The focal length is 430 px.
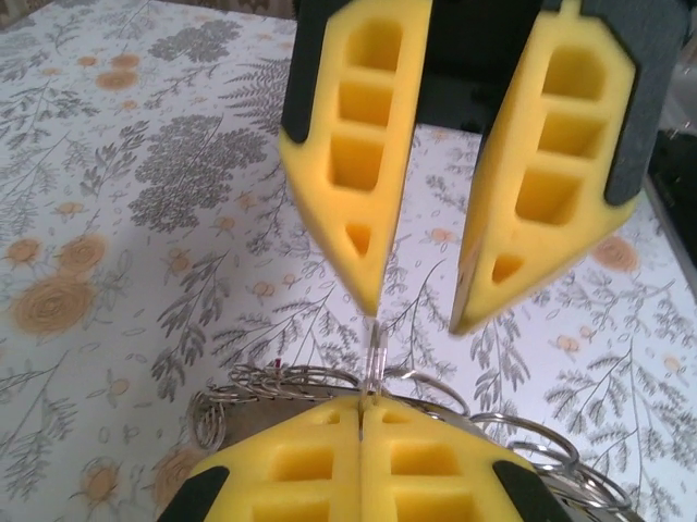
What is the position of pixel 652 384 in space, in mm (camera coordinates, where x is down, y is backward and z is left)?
(77, -261, -187)

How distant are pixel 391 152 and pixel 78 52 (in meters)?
0.54

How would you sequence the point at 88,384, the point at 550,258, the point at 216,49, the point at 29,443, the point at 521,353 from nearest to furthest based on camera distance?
1. the point at 550,258
2. the point at 29,443
3. the point at 88,384
4. the point at 521,353
5. the point at 216,49

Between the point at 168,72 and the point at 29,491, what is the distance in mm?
409

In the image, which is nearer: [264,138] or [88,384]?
[88,384]

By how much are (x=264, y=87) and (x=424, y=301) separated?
30.4 cm

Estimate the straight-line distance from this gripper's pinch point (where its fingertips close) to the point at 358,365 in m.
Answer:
0.16

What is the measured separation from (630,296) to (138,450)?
332 mm

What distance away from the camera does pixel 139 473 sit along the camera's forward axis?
207mm

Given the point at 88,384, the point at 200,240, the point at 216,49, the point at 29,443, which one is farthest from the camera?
the point at 216,49

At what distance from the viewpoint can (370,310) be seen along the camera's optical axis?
0.275ft

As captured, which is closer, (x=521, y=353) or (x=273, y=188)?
(x=521, y=353)

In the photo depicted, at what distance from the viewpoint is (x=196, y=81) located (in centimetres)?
44.9

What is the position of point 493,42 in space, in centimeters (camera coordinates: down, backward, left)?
(-5.7, -11.0, -3.7)

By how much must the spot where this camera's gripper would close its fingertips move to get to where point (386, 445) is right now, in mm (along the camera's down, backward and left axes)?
(-4, 25, -4)

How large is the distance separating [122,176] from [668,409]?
1.374 feet

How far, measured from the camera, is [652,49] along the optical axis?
7.7 cm

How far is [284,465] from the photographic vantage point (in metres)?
0.07

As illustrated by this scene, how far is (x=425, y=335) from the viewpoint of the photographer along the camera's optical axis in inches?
10.66

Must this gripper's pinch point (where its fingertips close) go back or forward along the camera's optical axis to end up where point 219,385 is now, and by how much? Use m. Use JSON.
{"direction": "forward", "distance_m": 0.145}

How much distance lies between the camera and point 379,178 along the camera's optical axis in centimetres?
8.2

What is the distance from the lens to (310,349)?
25.8 cm

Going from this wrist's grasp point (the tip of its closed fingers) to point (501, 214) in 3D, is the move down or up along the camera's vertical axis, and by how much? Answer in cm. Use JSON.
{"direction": "up", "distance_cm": 4.3}

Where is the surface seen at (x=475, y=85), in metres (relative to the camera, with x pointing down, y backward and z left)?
(-0.052, -0.124, -0.036)

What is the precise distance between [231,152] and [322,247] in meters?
0.32

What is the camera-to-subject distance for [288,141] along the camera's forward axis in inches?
3.31

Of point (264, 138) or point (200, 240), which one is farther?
point (264, 138)
